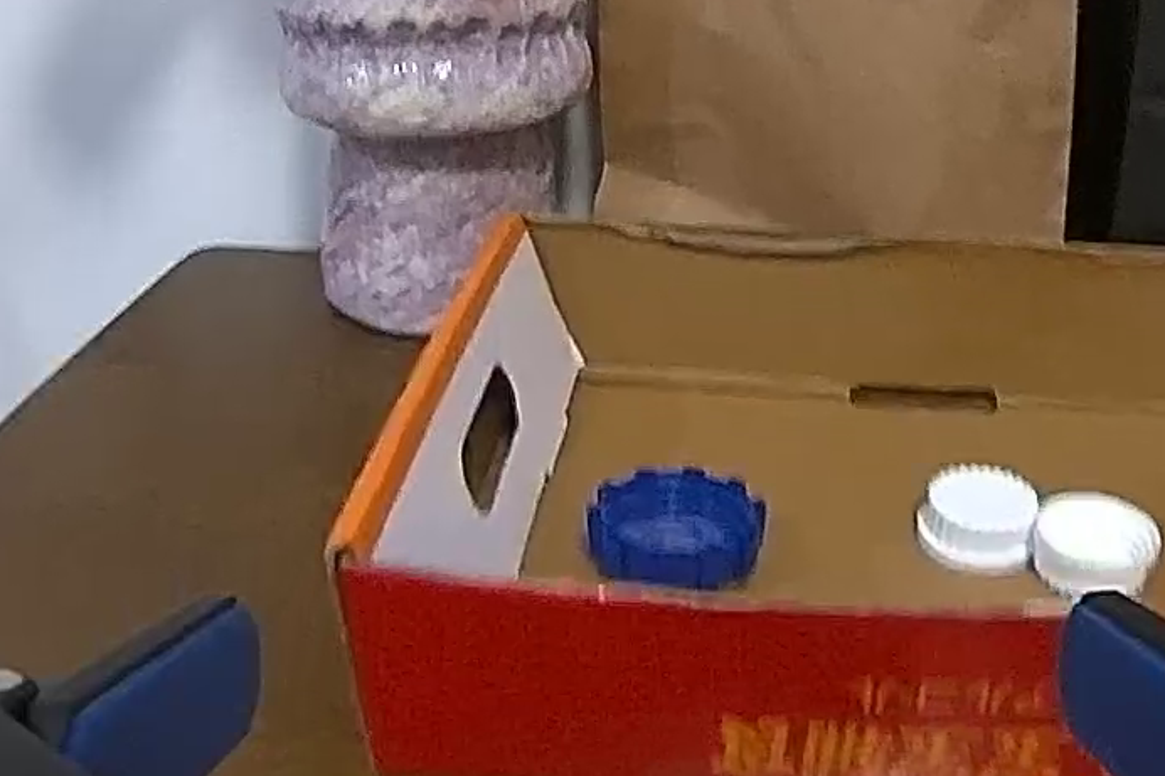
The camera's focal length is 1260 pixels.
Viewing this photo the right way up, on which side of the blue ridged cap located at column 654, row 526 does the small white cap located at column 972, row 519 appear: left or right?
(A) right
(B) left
(A)

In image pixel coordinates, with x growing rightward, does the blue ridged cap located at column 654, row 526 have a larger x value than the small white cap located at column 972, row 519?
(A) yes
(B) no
(B)

